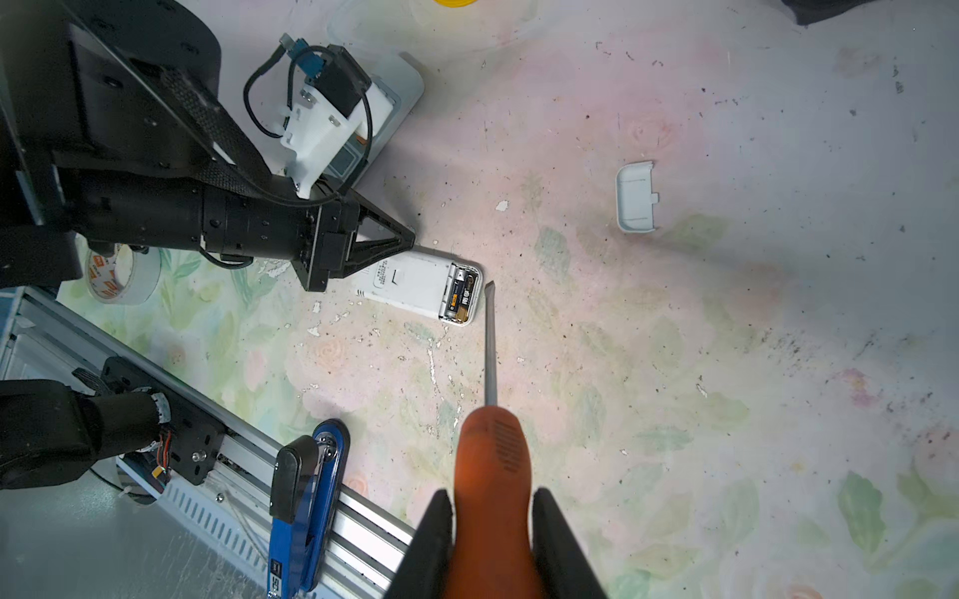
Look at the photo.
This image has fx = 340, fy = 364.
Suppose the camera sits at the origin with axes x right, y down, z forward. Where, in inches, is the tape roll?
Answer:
(-17.6, -1.8, 16.3)
